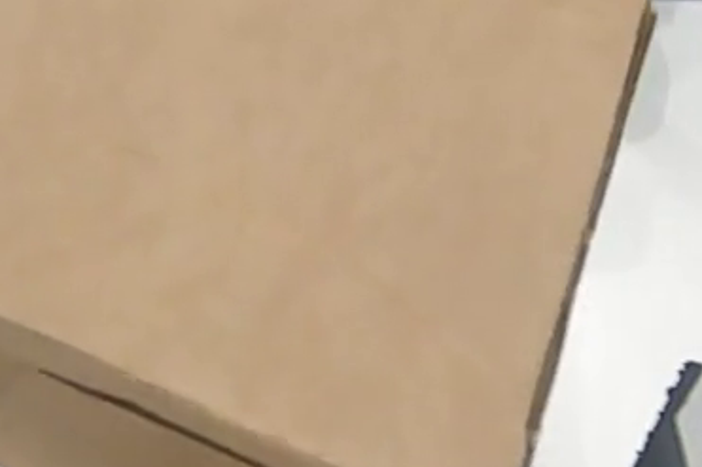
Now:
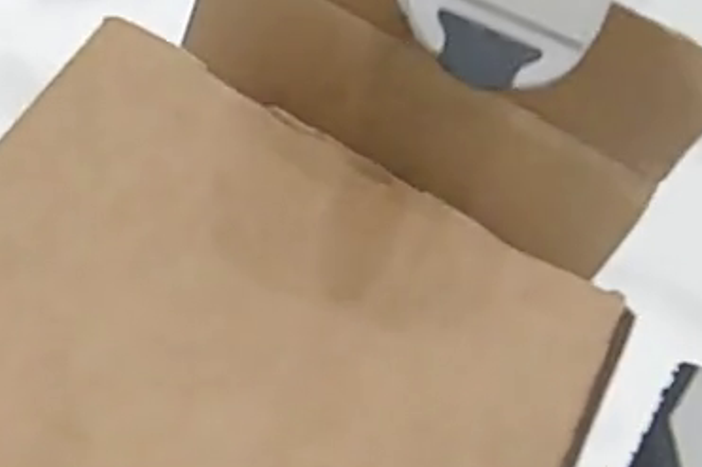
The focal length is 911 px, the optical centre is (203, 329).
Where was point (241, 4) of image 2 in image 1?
moved
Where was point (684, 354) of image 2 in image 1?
out of view
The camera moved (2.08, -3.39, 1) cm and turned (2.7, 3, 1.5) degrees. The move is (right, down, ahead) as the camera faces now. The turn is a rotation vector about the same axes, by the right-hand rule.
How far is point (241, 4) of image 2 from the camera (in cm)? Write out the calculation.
Match in image 1: it moved, so can't triangulate
Depth ~ 13.3 cm
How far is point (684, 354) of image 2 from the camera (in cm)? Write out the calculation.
Match in image 1: out of view, so can't triangulate
Depth ~ 20.9 cm
